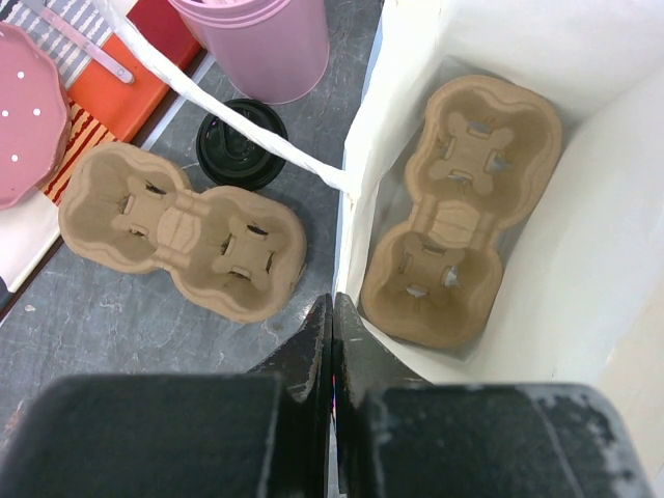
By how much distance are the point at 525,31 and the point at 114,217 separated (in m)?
0.367

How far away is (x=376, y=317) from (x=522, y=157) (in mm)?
156

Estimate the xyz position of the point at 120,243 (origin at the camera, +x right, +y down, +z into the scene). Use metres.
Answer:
(-0.194, -0.006, 0.360)

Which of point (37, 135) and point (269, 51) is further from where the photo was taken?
point (37, 135)

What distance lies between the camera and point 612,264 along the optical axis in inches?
7.85

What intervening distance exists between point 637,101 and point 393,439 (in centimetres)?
26.4

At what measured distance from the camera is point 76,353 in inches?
15.84

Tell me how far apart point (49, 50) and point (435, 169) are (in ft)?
1.332

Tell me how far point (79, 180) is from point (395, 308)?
11.47 inches

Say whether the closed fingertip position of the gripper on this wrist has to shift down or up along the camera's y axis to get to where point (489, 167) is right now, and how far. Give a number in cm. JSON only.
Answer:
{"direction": "up", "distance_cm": 7.8}

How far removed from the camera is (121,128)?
397 millimetres

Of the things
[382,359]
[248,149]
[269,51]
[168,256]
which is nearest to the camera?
[382,359]

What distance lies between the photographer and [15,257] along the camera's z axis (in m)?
0.404

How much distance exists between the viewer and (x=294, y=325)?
15.40 inches

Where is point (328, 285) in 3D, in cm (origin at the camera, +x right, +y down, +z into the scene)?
(-0.9, 3.4, 38.9)

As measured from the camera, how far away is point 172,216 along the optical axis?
34.1cm

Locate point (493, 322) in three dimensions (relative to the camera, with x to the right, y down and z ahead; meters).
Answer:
(0.114, 0.053, 0.298)

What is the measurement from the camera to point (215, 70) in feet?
1.312

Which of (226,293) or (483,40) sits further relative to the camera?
(226,293)

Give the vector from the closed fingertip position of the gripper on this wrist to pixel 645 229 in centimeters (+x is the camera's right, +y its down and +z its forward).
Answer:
(14.5, -2.8, 3.8)

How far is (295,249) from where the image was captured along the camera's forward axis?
0.339 meters

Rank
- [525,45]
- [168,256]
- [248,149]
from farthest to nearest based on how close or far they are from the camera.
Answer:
[248,149] > [168,256] > [525,45]

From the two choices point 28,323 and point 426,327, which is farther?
point 28,323

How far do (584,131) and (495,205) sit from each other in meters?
0.072

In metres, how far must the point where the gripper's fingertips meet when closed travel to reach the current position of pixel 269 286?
0.217

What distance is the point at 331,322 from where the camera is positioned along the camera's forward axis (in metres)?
0.116

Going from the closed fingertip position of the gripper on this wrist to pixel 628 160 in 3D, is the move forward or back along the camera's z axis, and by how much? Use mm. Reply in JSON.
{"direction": "forward", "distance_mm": 64}
